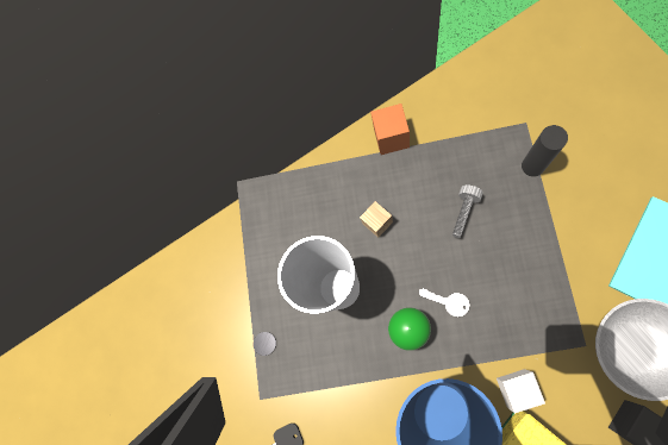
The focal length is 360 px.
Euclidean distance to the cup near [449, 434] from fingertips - 30.4 centimetres
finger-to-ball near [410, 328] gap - 25.3 centimetres
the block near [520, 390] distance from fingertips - 28.5 centimetres
